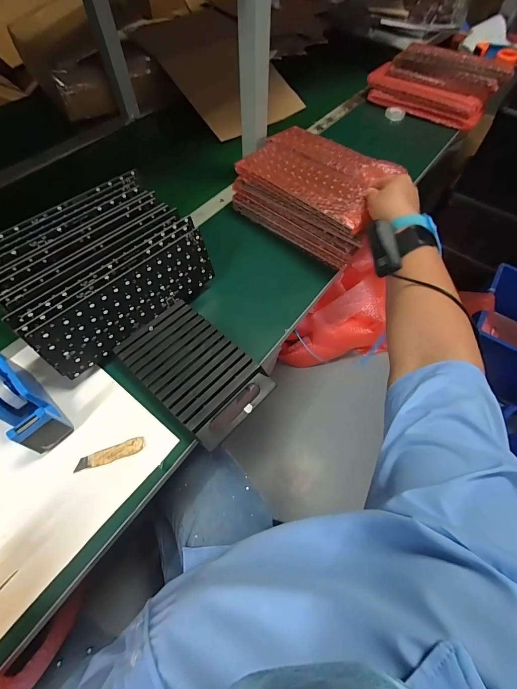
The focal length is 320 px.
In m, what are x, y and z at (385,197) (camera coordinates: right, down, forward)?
(0.197, -0.228, 0.490)

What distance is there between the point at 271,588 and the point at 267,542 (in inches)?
2.06

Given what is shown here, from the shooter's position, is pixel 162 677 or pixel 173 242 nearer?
pixel 162 677

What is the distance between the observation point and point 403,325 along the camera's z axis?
39.5cm

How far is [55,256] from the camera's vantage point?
464 mm

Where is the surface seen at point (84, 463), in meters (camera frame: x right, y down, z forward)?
(-0.233, 0.159, 0.423)

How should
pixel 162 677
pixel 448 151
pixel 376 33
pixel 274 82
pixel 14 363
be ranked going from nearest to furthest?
pixel 162 677 → pixel 14 363 → pixel 274 82 → pixel 376 33 → pixel 448 151

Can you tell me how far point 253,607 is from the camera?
0.763 ft

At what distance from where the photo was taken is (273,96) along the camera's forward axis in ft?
3.089

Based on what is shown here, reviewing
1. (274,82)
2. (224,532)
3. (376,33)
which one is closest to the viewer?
(224,532)

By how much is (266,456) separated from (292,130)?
969 mm

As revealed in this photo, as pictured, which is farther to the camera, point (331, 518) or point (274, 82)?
point (274, 82)

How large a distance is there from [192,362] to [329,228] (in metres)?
0.338

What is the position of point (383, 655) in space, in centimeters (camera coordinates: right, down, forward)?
(7.0, 17.3, 17.6)

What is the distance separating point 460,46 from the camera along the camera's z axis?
1.230 metres

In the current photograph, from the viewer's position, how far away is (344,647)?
188 mm

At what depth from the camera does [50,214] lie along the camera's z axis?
20.00 inches

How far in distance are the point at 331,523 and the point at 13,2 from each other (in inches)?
86.65

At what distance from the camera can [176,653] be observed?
0.747ft

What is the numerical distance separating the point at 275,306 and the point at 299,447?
2.409 feet

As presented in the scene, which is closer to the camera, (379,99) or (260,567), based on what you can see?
(260,567)

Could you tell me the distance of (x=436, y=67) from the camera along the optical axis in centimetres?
89.3

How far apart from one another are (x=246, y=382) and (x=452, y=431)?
26.9 centimetres
